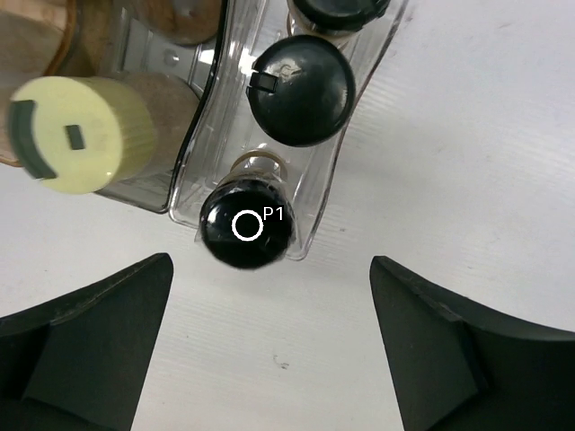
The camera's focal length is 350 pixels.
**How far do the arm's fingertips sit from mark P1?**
3.0 cm

